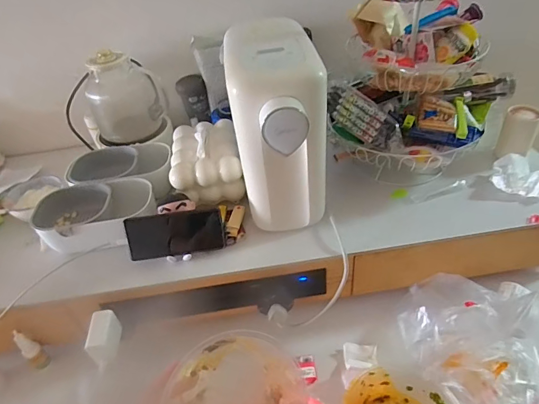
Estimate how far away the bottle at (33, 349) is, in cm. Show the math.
Opposite edges: (13, 330), (47, 365)
Real span ≈ 8.9 cm
Span in pixels = √((47 − 13)² + (365 − 330)²) = 49 px
Focal length ≈ 390 px
Depth = focal length × real span / span in pixels = 390 × 8.9 / 49 = 70.8 cm
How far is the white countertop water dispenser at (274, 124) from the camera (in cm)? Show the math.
Opposite edges: (263, 18), (303, 228)
Real span ≈ 37.3 cm
Span in pixels = √((303 − 263)² + (228 − 18)²) = 214 px
Depth = focal length × real span / span in pixels = 390 × 37.3 / 214 = 68.0 cm
